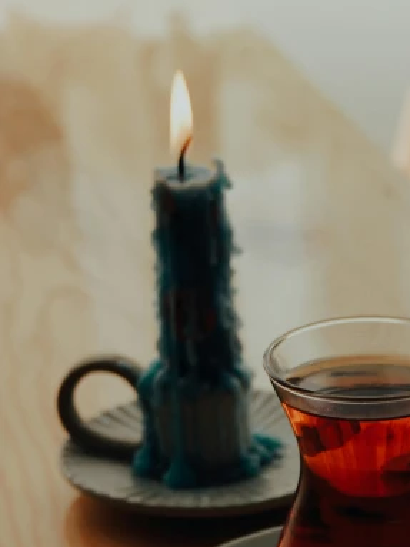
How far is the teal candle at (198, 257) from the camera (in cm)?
81.4
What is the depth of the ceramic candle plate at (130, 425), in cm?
80.9
